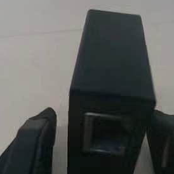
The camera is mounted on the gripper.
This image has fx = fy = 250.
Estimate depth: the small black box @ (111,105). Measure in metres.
It's roughly 0.071 m from the lens.

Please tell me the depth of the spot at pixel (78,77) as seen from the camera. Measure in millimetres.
Depth: 77 mm.

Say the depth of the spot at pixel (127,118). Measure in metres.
About 0.072 m from the camera.

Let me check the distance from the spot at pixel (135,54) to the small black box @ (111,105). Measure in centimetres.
About 2.7 cm apart.

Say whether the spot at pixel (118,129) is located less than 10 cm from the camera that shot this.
yep

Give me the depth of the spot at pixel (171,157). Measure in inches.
Close to 3.1 in.

